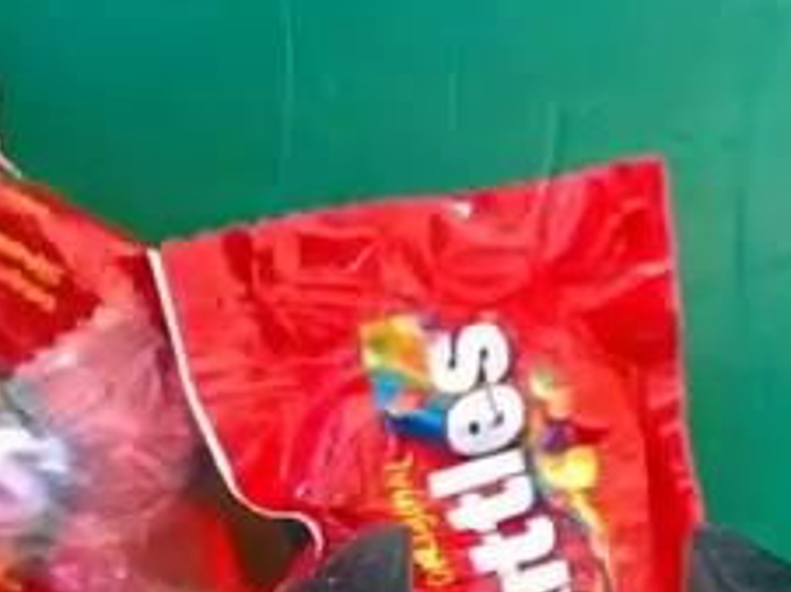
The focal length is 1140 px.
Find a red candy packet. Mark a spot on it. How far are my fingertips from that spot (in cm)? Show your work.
Where the fingertips would meet: at (556, 577), depth ~ 11.0 cm
Red candy packet: at (428, 338), depth ~ 14.1 cm
Forward = object depth - fingertip depth = 14.1 - 11.0 = 3.1 cm
Right of the fingertips ~ -1.3 cm
Down from the fingertips ~ -2.4 cm
Straight-line distance = sqrt(forward**2 + right**2 + down**2) = sqrt(3.1**2 + (-1.3)**2 + (-2.4)**2) = 4.1 cm
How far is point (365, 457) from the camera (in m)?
0.141
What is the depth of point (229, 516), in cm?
15.3
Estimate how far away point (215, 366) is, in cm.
14.1
